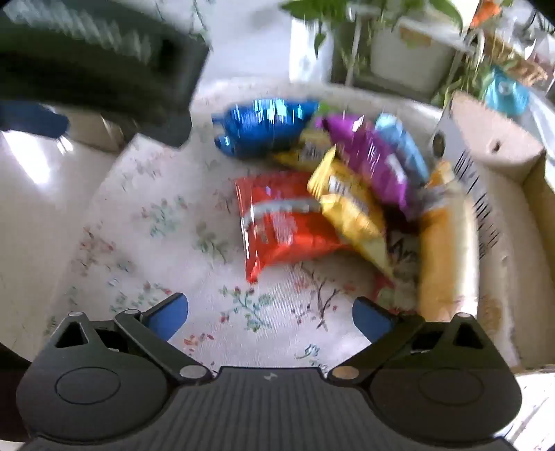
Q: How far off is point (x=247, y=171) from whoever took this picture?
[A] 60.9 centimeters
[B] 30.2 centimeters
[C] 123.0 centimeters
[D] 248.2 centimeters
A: B
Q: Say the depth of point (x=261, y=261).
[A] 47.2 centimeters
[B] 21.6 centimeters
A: B
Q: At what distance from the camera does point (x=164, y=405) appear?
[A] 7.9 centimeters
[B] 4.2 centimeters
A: B
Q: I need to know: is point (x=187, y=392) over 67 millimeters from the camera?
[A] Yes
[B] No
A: B
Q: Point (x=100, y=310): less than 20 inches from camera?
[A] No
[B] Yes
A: B
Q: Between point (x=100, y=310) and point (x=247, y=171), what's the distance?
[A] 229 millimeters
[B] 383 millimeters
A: A
